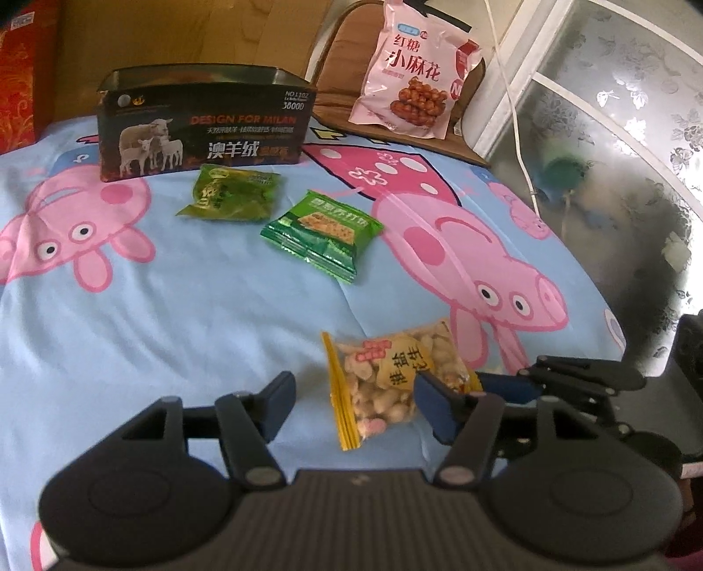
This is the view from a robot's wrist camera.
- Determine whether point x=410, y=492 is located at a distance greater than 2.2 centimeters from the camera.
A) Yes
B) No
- A
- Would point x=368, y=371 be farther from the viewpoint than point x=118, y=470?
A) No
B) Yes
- B
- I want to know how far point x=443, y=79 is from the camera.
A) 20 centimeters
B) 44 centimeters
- B
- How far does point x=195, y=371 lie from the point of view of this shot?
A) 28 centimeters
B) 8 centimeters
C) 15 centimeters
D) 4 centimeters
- C
